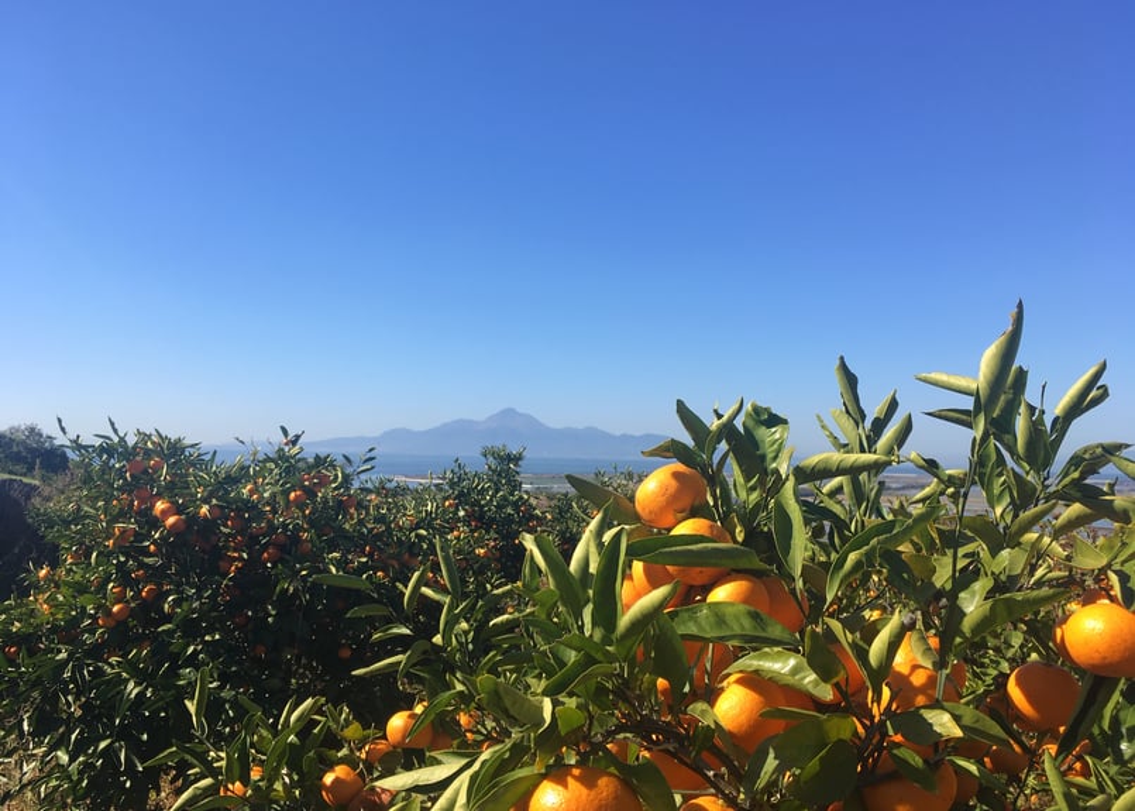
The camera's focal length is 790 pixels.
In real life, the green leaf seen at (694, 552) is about 9.2 centimeters long.
